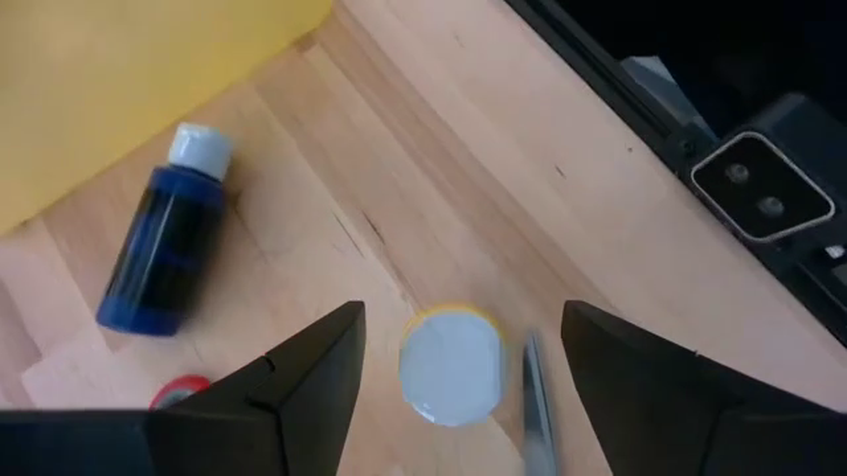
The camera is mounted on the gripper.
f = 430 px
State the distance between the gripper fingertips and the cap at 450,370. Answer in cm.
~1.5 cm.

